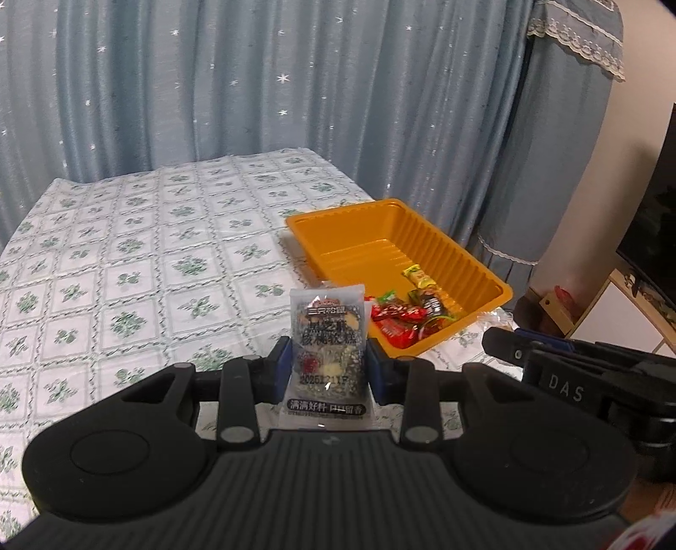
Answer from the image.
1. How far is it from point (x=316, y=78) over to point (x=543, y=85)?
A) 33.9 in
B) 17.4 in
A
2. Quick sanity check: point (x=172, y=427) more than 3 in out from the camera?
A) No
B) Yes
A
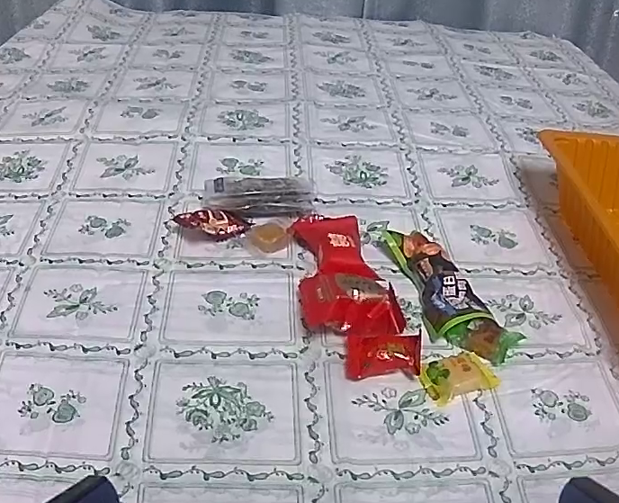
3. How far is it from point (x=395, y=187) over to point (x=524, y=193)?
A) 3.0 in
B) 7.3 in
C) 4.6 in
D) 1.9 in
C
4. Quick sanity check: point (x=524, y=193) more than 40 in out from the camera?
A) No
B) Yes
A
